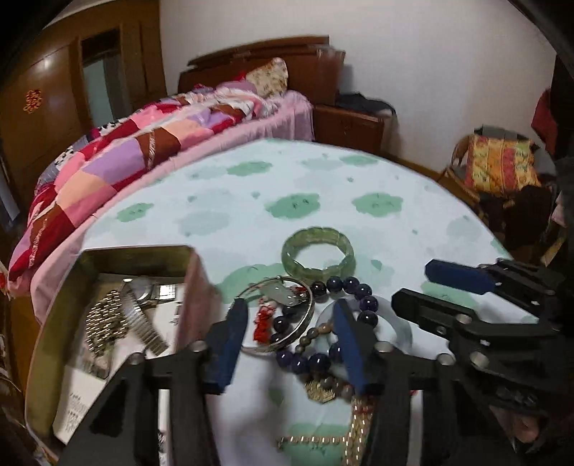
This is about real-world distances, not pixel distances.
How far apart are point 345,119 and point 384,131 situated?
271mm

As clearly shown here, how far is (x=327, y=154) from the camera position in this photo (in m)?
0.35

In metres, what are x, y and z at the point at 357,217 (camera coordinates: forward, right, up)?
(0.244, 0.078, 0.034)

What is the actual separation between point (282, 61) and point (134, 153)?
1.34 m

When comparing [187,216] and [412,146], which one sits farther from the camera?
[412,146]

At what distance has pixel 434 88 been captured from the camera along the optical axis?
40.36 inches

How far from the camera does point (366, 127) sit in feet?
4.05

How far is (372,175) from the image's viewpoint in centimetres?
30.3

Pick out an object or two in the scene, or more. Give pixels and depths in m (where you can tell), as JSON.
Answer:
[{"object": "green stone bracelet", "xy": [318, 253]}, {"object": "dark purple bead bracelet", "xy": [344, 287]}, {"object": "cushion", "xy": [499, 169]}, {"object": "open tin box", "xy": [118, 315], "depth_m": 0.147}, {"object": "thin silver bangle", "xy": [305, 323]}]

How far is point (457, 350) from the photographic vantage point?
6.7 cm

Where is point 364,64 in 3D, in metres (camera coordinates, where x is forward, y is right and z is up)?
(1.187, 0.580, 1.407)

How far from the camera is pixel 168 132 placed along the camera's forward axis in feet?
2.51

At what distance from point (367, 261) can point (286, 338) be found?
11.0 cm

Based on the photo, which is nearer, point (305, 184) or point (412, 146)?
point (305, 184)

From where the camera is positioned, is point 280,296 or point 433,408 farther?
point 280,296

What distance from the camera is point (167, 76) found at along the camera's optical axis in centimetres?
216.4

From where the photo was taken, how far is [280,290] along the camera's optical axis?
172 mm

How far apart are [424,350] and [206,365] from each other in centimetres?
15.4
